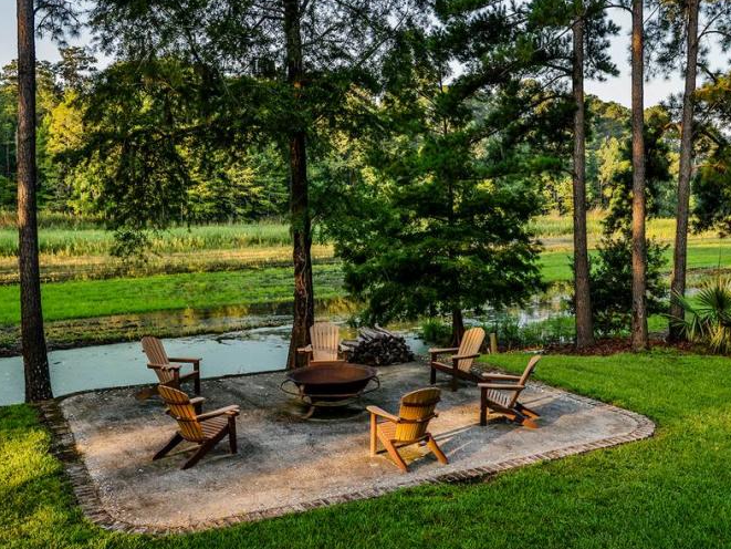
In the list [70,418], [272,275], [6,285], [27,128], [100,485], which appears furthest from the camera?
[272,275]

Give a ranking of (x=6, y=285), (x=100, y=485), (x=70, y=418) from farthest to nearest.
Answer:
(x=6, y=285)
(x=70, y=418)
(x=100, y=485)

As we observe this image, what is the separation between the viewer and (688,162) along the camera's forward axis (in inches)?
469

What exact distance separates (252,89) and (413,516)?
6.95 metres

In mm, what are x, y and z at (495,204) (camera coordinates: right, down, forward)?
(2964, -1594, 13153)

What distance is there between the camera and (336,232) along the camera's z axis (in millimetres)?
9990

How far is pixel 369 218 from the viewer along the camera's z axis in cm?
1130

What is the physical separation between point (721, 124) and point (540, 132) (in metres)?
4.00

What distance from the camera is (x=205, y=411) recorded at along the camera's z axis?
820 cm

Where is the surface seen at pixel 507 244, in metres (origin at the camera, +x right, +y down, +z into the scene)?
(3.33, -0.72, 13.62)

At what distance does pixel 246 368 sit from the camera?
1367 cm

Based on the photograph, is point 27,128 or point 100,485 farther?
point 27,128

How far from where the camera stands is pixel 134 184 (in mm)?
10641

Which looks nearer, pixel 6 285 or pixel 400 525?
pixel 400 525

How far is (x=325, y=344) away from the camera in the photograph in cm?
956

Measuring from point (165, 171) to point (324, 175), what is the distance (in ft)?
9.40

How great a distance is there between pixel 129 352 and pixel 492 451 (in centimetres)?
1155

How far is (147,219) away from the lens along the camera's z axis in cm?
1110

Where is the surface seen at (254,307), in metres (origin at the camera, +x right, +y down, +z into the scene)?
(-4.03, 1.18, 22.02)

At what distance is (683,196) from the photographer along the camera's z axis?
12.1m

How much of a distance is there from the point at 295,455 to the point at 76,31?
8246mm

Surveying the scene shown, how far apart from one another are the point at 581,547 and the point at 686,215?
10.2m

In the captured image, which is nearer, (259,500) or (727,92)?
(259,500)
